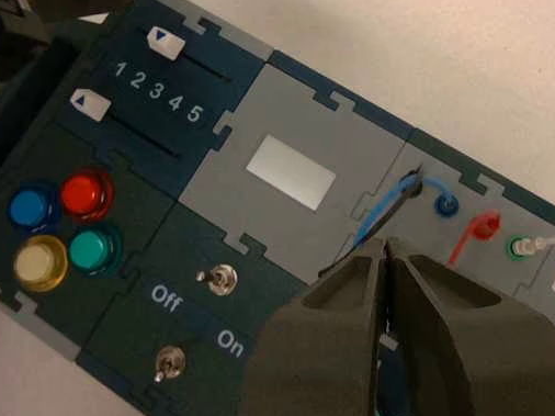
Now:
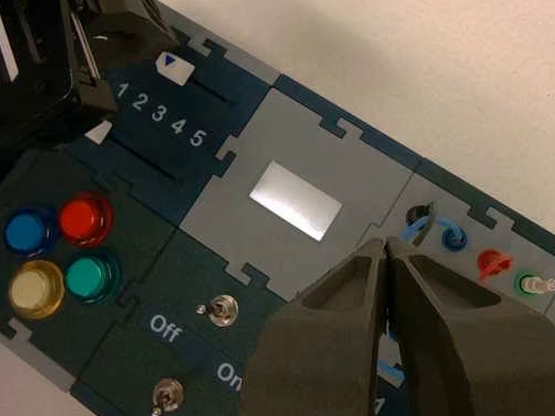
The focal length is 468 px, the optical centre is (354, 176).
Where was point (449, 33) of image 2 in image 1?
[440, 12]
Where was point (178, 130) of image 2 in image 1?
[175, 106]
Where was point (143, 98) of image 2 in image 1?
[141, 76]
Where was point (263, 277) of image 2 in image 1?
[261, 246]
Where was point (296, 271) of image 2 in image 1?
[294, 242]
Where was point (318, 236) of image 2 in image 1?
[314, 206]
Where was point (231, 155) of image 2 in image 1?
[228, 129]
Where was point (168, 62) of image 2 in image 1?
[159, 36]
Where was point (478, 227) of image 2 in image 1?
[470, 193]
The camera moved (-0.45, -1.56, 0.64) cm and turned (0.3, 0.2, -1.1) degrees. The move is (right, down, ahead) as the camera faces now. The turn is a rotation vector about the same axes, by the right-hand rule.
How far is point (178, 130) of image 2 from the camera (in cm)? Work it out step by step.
Same point in image 1: (175, 106)
Lens distortion: small
Without the rotation = (175, 106) rotated by (-0.3, -0.2, 1.1) degrees = (175, 105)
Parallax in y = 105 - 130 = -25 px
Pixels from centre = 105 - 176 = -71 px
Depth = (focal length * move down - pixels from centre * move ahead) / parallax = (468 * (-1.56) - (-71) * 0.64) / (-25) = (-730.08 - (-45.44)) / (-25) = -684.64 / (-25) = 27.4 cm
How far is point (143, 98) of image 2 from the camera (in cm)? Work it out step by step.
Same point in image 1: (141, 76)
Lens distortion: small
Without the rotation = (141, 76) rotated by (-0.3, -0.2, 1.1) degrees = (141, 74)
Parallax in y = 74 - 98 = -24 px
Pixels from centre = 74 - 176 = -102 px
Depth = (focal length * move down - pixels from centre * move ahead) / parallax = (468 * (-1.56) - (-102) * 0.64) / (-24) = (-730.08 - (-65.28)) / (-24) = -664.8 / (-24) = 27.7 cm
